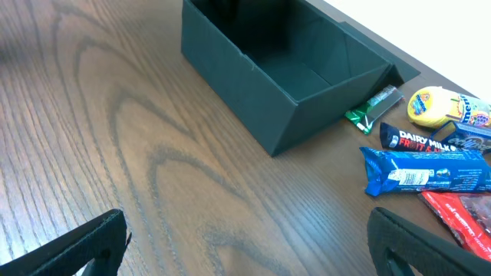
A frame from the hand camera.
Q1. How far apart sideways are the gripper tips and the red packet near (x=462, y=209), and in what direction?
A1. Approximately 8.8 in right.

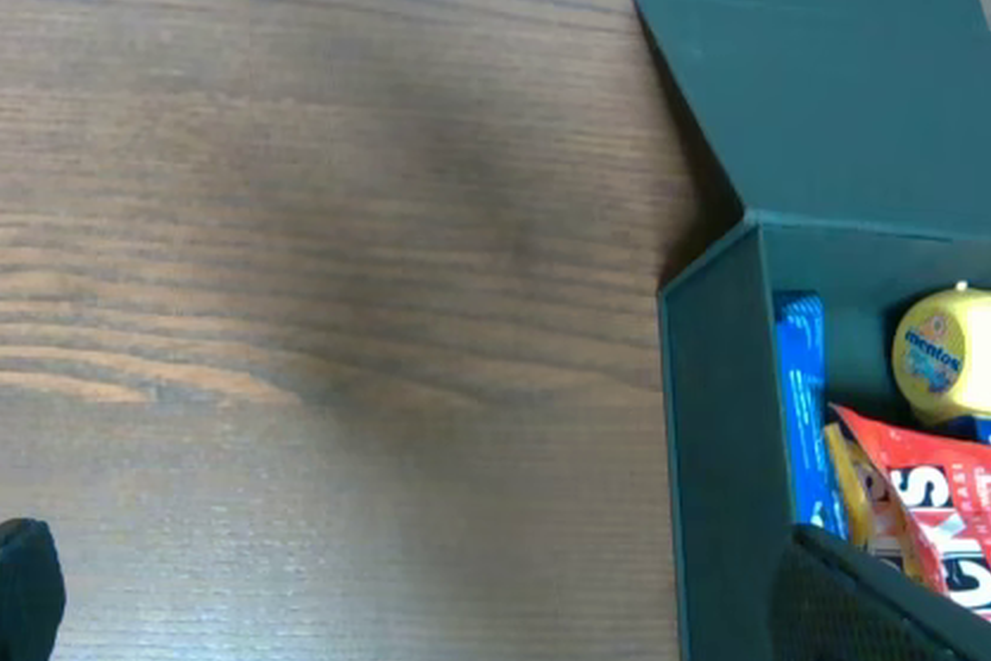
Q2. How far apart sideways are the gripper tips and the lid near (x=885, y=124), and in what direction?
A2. Approximately 8.1 in right.

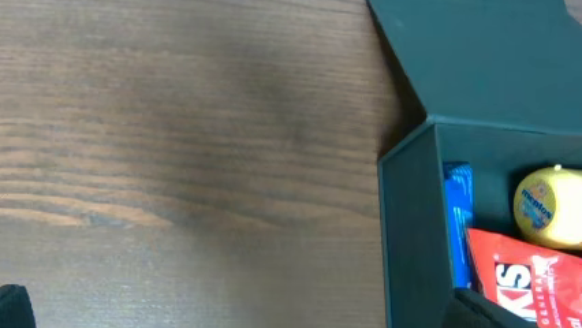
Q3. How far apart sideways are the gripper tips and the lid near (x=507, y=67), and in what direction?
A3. Approximately 8.1 in right.

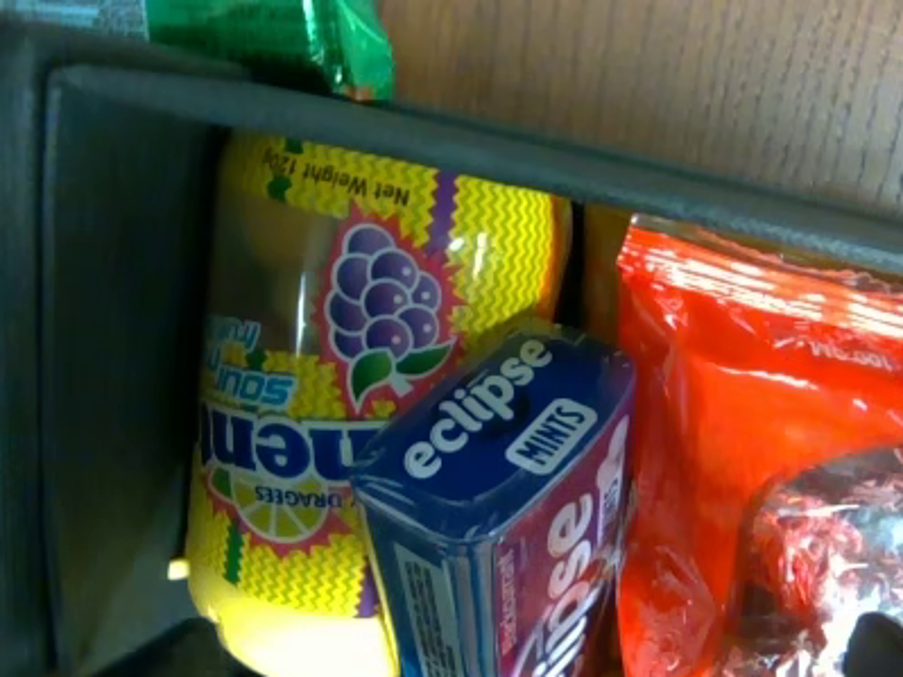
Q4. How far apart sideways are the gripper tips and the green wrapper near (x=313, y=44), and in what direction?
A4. Approximately 1.5 in left.

